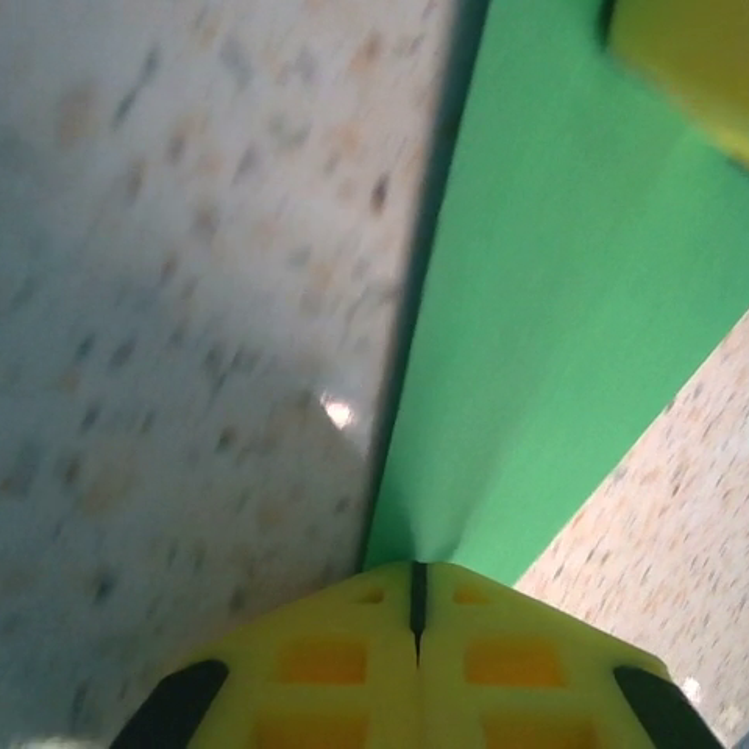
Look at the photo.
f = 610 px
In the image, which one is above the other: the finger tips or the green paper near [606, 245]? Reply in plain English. The green paper near [606, 245] appears above the finger tips in the image.
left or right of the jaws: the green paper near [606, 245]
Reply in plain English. With respect to the fingers, the green paper near [606, 245] is located on the right.
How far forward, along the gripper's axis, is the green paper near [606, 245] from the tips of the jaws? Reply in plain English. Along the gripper's pointing direction, the green paper near [606, 245] lies ahead of the fingertips by 28 mm.
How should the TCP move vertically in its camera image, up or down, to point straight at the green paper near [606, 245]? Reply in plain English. To aim directly at the green paper near [606, 245], the end effector must shift, in its own camera frame, up.
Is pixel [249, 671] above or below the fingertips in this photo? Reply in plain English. Pixel [249, 671] appears below the fingertips in the photo.
